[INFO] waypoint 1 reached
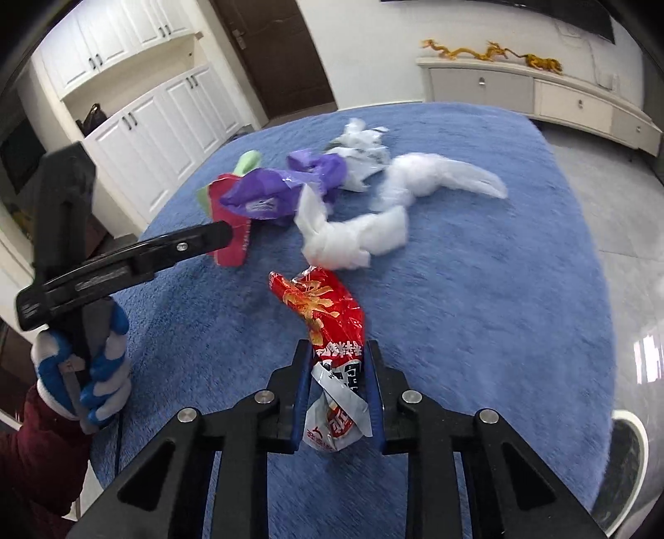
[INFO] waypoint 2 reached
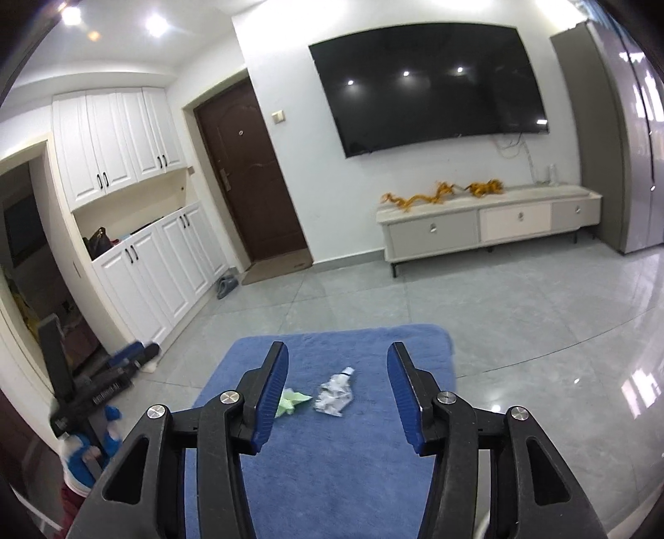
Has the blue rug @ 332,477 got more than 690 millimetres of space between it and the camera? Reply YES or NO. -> NO
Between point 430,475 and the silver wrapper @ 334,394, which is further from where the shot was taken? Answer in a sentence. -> Checking the silver wrapper @ 334,394 against point 430,475, the farther from the camera turns out to be the silver wrapper @ 334,394.
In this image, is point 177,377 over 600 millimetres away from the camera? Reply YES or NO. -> YES
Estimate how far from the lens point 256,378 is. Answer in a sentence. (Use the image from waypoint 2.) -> Looking through the camera, point 256,378 is about 93 millimetres away.
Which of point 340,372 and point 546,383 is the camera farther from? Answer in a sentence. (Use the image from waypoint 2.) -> Of the two, point 340,372 and point 546,383, the farther is point 546,383.
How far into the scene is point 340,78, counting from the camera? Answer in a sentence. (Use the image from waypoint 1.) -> Point 340,78 sits 1277 millimetres from the camera.
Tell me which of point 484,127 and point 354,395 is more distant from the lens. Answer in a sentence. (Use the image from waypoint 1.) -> Seen from the camera, of point 484,127 and point 354,395 the further one is point 484,127.
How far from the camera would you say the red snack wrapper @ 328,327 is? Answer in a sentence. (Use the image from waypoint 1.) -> The image puts the red snack wrapper @ 328,327 at a depth of 113 millimetres.
